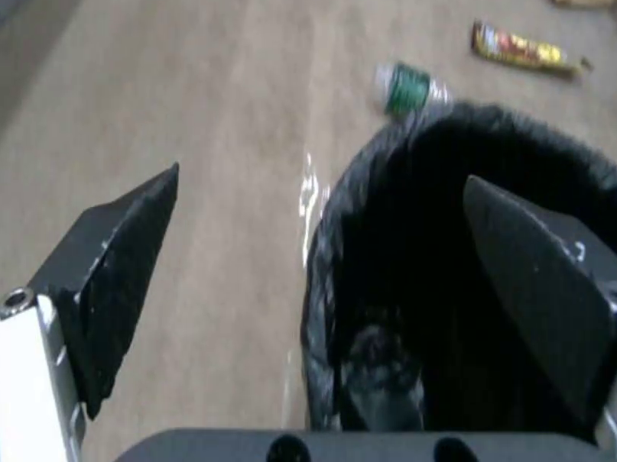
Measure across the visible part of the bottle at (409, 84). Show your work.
Real size ≈ 9.8 cm
Edge pixels: (375, 94), (433, 78)
Size in the image = √((433 - 375)² + (94 - 78)²) = 60 px
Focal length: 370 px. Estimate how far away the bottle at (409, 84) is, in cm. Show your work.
Distance from the camera = focal length × real size / size in the image = 370 × 9.8 / 60 = 60.4 cm
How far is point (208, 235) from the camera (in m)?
0.512
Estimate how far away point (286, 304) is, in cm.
47.9
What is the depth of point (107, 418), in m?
0.404
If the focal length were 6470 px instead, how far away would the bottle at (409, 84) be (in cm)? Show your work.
Distance from the camera = focal length × real size / size in the image = 6470 × 9.8 / 60 = 1056.8 cm
